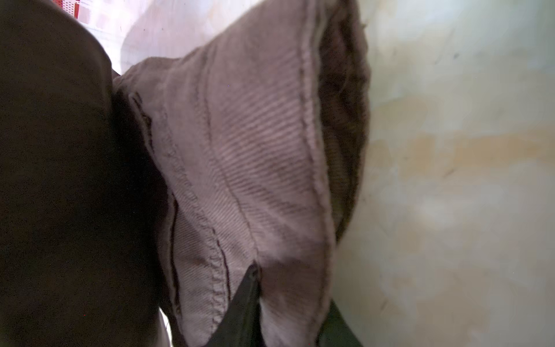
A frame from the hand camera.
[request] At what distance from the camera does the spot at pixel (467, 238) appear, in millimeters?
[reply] 58
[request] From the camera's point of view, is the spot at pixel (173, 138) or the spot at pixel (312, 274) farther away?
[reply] spot at pixel (173, 138)
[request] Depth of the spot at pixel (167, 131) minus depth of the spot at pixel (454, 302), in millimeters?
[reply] 30
